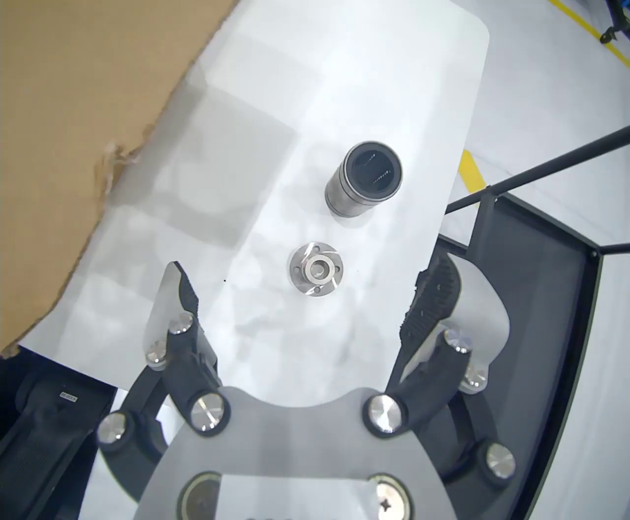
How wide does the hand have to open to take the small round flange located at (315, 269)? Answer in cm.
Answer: about 5.8 cm
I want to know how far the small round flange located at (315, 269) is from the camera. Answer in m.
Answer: about 0.246 m
